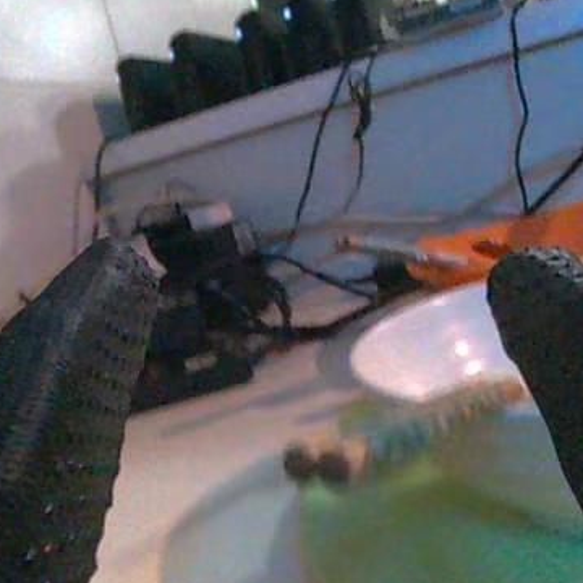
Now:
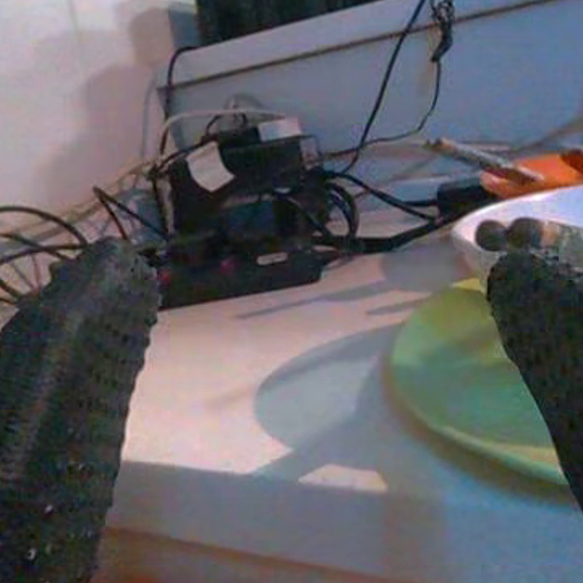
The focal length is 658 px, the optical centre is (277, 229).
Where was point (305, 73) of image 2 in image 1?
[233, 156]
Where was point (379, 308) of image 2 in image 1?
[307, 416]
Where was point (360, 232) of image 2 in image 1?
[294, 322]
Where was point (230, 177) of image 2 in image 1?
[163, 270]
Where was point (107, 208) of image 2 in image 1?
hidden
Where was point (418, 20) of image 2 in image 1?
[339, 97]
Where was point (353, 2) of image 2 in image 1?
[276, 82]
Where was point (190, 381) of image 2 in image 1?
hidden
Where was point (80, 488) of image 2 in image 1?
on the gripper
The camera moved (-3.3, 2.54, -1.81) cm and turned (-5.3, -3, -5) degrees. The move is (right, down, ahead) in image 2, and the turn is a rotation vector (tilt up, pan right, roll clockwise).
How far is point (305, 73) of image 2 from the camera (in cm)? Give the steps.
Same point in image 1: (233, 156)
Lens distortion: small
With the camera's turn undone = (233, 156) rotated by (5.3, 3, 5) degrees = (276, 92)
Shift in x = 276 - 305 = -29 px
Pixels from centre = 276 - 277 = -1 px
Depth = (focal length * move right - pixels from centre * move ahead) / shift = (658 * (-3.3) - (-1) * (-1.81)) / (-29) = (-2171.4 - 1.81) / (-29) = -2173.21 / (-29) = 74.9 cm
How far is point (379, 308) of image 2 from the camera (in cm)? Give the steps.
Same point in image 1: (307, 416)
Lens distortion: small
With the camera's turn undone = (307, 416) rotated by (5.3, 3, 5) degrees = (327, 356)
Shift in x = 327 - 379 = -52 px
Pixels from centre = 327 - 277 = 50 px
Depth = (focal length * move right - pixels from centre * move ahead) / shift = (658 * (-3.3) - 50 * (-1.81)) / (-52) = (-2171.4 - (-90.5)) / (-52) = -2080.9 / (-52) = 40.0 cm
